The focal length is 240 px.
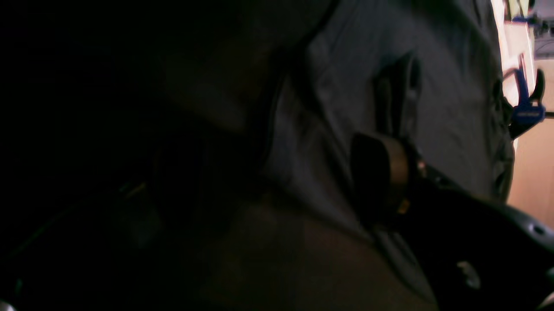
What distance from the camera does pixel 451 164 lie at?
369 millimetres

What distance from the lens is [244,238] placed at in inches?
5.45

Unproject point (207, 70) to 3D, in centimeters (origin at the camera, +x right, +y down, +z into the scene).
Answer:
(-3.8, -4.4, 11.9)

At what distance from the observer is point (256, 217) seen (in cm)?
14.3

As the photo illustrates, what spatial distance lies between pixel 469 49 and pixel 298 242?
1.258 ft

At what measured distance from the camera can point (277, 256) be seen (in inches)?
6.04

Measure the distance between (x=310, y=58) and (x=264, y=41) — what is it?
3.5 centimetres

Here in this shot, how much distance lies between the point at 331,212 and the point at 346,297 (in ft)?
0.264

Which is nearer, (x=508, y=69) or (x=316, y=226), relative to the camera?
(x=316, y=226)

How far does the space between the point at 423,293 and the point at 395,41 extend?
278 millimetres

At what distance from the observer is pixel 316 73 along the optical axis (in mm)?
154

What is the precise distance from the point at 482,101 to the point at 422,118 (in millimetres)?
260

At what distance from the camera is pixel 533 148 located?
0.765 meters

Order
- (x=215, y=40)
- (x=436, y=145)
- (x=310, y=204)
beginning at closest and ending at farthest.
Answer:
(x=215, y=40) < (x=310, y=204) < (x=436, y=145)

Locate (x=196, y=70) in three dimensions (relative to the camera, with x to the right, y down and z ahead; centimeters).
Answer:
(-4.2, -4.3, 11.6)

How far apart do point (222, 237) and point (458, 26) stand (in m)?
0.381

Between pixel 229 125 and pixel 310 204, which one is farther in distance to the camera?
pixel 310 204

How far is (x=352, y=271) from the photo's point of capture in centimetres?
20.1

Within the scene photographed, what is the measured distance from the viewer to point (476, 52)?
1.170 ft

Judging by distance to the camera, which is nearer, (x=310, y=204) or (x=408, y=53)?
(x=310, y=204)

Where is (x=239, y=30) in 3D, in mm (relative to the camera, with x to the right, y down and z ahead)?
(-23, -69, 127)

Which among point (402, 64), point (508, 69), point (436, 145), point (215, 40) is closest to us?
point (215, 40)

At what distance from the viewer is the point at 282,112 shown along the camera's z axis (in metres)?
0.145
